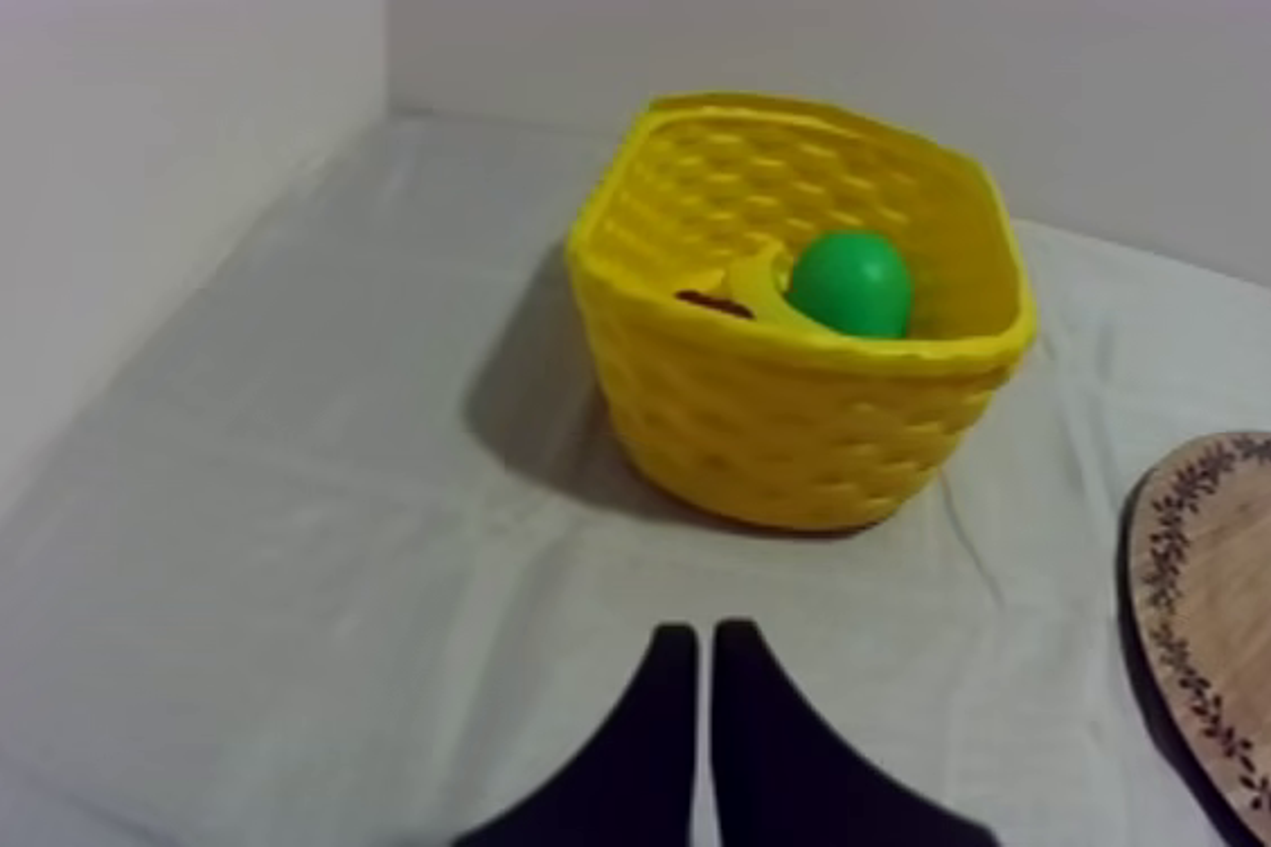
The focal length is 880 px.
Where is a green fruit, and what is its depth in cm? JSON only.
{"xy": [850, 284], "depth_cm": 43.9}
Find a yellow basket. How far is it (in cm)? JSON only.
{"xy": [796, 417], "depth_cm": 32.2}
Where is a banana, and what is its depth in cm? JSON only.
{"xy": [756, 284], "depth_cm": 45.8}
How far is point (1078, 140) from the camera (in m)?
0.616
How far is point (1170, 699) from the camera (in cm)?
30.4
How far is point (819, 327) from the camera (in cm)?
43.2
